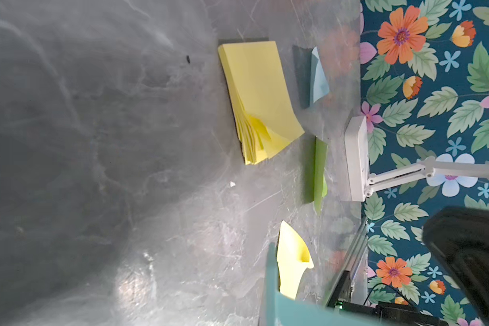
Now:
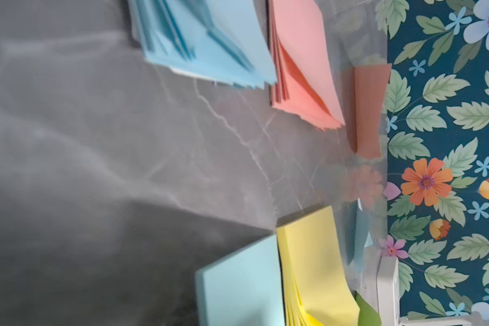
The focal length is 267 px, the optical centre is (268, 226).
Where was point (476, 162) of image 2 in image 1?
[452, 4]
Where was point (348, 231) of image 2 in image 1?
[301, 77]
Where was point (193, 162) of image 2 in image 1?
out of view
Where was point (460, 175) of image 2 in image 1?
[435, 22]
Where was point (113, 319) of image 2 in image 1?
[106, 69]
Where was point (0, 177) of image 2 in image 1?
out of view
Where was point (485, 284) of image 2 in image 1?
[449, 136]
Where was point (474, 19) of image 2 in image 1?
out of view
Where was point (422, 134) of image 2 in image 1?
out of view
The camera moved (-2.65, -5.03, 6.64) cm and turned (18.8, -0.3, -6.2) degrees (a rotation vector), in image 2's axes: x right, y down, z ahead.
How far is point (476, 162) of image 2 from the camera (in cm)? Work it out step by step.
Match in image 1: (452, 4)
Lens distortion: small, but non-square pixels can throw off triangulation
Estimated depth ≈ 49.0 cm
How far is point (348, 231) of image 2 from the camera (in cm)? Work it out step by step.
Match in image 1: (301, 77)
Lens distortion: small, but non-square pixels can throw off triangulation
Estimated depth ≈ 25.0 cm
